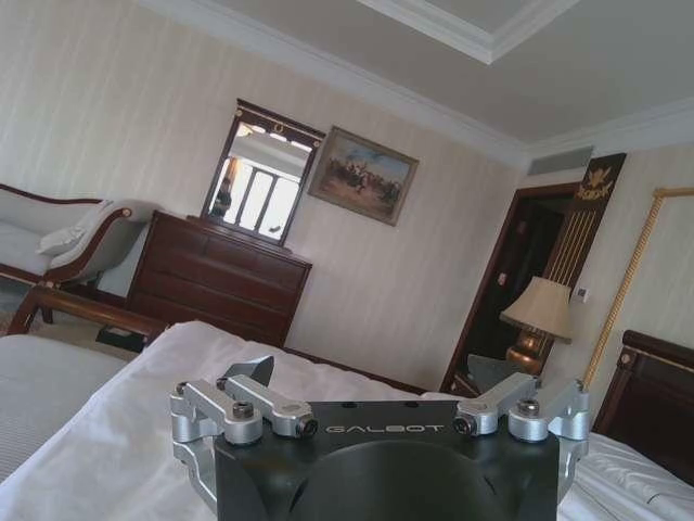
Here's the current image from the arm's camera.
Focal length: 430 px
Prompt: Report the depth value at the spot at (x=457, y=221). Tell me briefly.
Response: 386 centimeters or so.

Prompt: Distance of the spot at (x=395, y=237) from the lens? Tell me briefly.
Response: Maybe 378 centimeters.

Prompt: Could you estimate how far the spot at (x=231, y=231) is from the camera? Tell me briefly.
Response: Roughly 345 centimeters.

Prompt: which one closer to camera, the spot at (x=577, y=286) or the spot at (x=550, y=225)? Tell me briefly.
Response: The closer one is the spot at (x=577, y=286).

